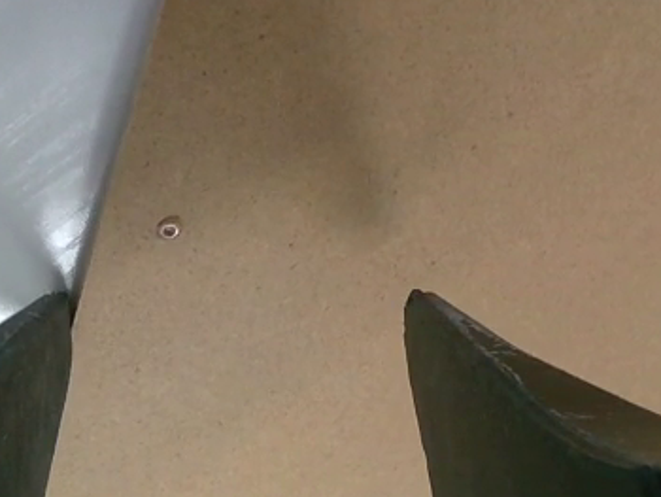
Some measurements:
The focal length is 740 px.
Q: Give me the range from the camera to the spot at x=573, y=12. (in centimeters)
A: 15.4
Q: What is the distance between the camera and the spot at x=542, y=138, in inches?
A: 6.6
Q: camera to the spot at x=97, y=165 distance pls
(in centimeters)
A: 13.2
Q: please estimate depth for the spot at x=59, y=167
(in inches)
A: 5.1
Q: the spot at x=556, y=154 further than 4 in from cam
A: yes
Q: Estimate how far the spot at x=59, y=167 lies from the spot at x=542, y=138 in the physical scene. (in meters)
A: 0.104
